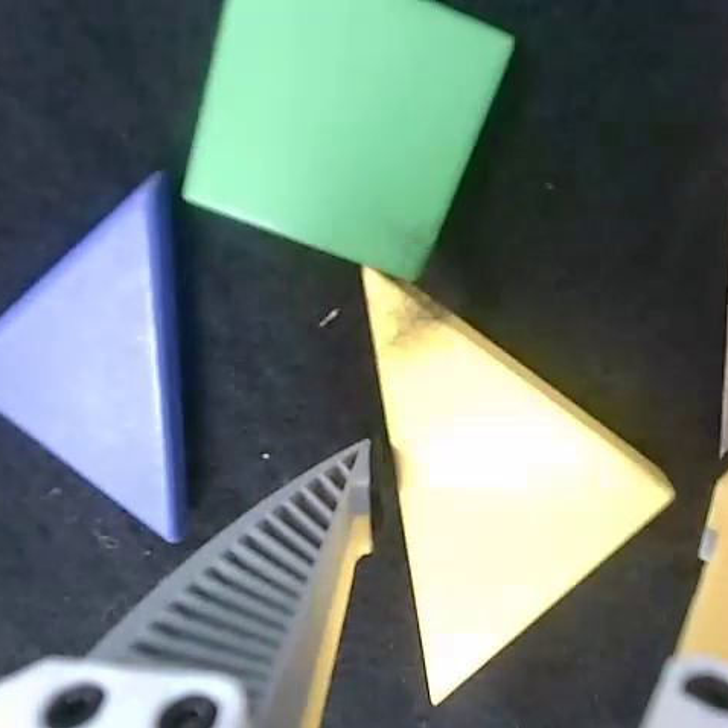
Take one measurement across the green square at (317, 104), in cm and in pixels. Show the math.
True size ≈ 3.5 cm
Edge pixels: (210, 66), (468, 158)
Size in the image = √((468 - 210)² + (158 - 66)²) = 274 px
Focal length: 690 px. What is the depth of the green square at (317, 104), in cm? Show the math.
Depth = focal length × true size / size in the image = 690 × 3.5 / 274 = 8.8 cm
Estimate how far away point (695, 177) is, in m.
0.102
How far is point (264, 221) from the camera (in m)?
0.096
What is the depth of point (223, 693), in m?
0.070
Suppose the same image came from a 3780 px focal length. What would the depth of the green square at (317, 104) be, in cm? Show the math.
Depth = focal length × true size / size in the image = 3780 × 3.5 / 274 = 48.3 cm
